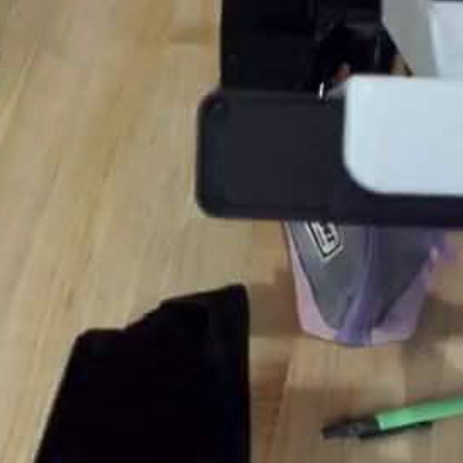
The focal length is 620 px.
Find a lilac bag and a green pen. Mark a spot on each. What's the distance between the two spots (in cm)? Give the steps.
Lilac bag: at (363, 266), depth ~ 32.1 cm
Green pen: at (405, 419), depth ~ 36.4 cm
Gap in the image plane ~ 9.6 cm
Depth gap = 36.4 - 32.1 = 4.3 cm
Distance = sqrt(gap in the image plane**2 + depth gap**2) = sqrt(9.6**2 + 4.3**2) = 10.5 cm
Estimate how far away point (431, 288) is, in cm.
39.3
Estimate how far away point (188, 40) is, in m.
0.45
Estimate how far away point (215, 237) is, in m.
0.41
